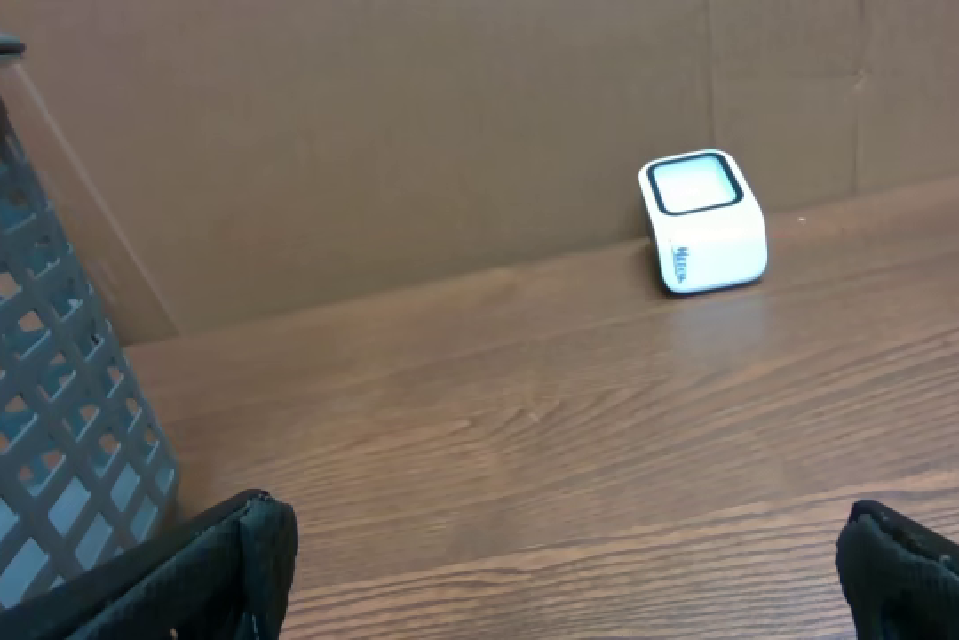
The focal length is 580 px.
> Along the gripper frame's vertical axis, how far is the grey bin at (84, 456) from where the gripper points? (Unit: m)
0.104 m down
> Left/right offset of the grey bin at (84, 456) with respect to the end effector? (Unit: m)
0.226 m left
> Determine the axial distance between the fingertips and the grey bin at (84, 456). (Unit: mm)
143 mm
